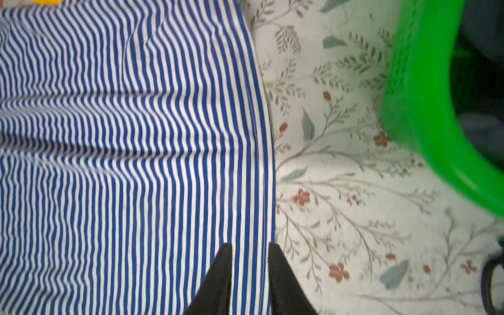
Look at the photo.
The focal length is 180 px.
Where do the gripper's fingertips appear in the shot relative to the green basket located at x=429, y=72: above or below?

below

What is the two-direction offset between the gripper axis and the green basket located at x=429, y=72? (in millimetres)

right: 80 and up: 82

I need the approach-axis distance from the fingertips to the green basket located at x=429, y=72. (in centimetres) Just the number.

2.1

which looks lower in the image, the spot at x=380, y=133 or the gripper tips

the gripper tips

